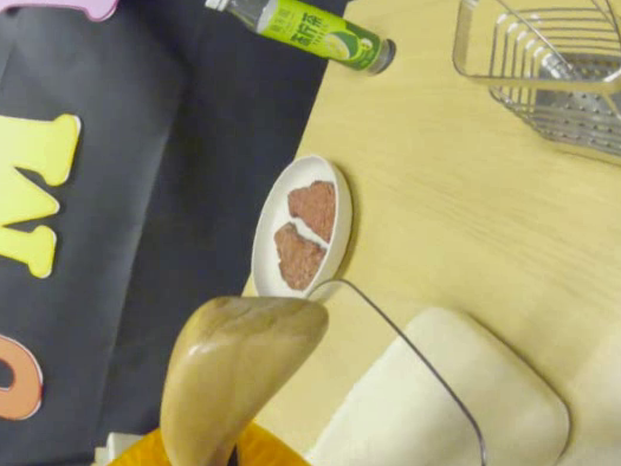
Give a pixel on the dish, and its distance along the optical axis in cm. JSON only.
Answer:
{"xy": [302, 225], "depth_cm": 49.4}

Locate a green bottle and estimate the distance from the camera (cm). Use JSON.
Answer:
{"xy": [304, 27], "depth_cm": 35.7}

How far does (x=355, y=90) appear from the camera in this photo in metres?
0.495

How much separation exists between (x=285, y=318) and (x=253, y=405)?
1.03 inches

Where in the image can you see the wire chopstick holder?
[564, 71]

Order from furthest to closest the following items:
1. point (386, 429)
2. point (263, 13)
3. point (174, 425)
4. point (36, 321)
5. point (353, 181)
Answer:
point (36, 321) → point (353, 181) → point (263, 13) → point (386, 429) → point (174, 425)

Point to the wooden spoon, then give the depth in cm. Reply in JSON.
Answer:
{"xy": [231, 381], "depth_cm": 8.0}

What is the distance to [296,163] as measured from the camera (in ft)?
1.668

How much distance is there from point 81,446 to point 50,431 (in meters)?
0.088

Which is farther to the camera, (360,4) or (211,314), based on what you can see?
(360,4)

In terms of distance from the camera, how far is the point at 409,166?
36.8 centimetres

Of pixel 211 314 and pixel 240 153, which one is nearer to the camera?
pixel 211 314

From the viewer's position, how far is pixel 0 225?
556mm

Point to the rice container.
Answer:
[446,414]

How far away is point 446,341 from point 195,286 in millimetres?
568

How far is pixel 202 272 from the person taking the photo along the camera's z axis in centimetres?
71.0

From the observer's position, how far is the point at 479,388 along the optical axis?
20.5 cm

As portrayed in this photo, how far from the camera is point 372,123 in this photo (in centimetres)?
44.4

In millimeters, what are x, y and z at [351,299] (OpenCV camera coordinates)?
(45, 76, 387)

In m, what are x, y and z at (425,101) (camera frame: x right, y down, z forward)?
(0.126, -0.152, 0.361)

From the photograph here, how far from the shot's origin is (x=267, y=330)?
8.2 cm

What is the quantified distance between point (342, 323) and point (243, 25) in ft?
1.945
